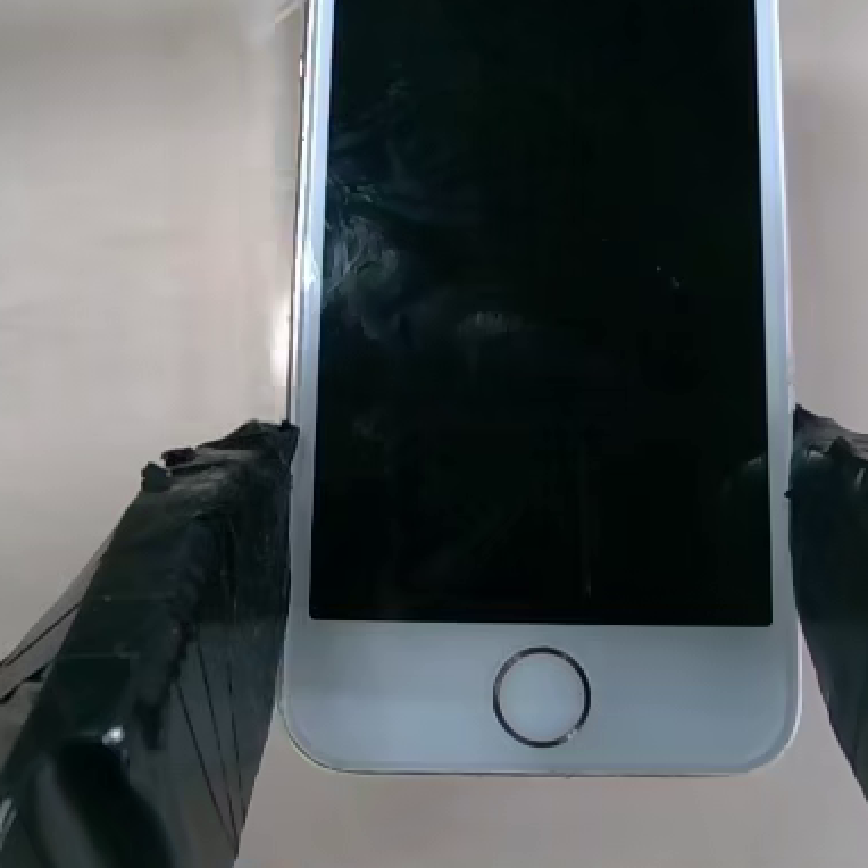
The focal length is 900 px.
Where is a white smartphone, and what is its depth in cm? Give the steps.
Location: (539, 369)
Edge pixels: (296, 307), (787, 307)
Size in the image = 787 − 296 = 491 px
Real size ≈ 5.6 cm
Distance from the camera = focal length × real size ÷ size in the image = 900 × 5.6 ÷ 491 = 10.3 cm
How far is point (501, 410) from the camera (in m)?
0.099
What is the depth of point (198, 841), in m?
0.066
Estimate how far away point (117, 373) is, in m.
0.138
